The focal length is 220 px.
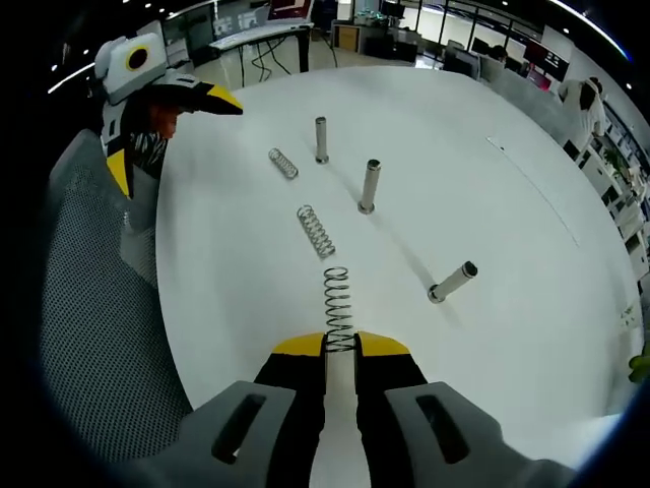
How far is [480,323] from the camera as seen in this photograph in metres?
0.152

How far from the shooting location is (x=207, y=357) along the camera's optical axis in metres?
0.137

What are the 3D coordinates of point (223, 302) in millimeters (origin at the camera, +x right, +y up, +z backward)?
(-94, -53, -163)

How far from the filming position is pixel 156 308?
168 millimetres

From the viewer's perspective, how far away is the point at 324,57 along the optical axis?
261.4cm

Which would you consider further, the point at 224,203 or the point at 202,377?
the point at 224,203

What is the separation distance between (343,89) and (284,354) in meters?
0.486

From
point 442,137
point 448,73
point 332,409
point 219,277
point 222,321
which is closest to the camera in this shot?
point 332,409

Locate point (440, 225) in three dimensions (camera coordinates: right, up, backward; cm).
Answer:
(11.1, 1.6, -20.5)

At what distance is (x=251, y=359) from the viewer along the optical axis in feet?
0.460

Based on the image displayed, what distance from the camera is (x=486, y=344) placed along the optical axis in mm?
141

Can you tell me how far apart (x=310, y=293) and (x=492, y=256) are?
0.629ft

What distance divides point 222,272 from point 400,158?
0.812 ft

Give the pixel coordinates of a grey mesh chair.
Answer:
(92, 306)

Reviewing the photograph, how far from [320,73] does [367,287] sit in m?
0.577

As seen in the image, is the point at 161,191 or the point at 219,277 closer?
the point at 219,277

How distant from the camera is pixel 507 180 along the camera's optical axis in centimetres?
25.6

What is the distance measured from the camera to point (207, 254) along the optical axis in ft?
0.608
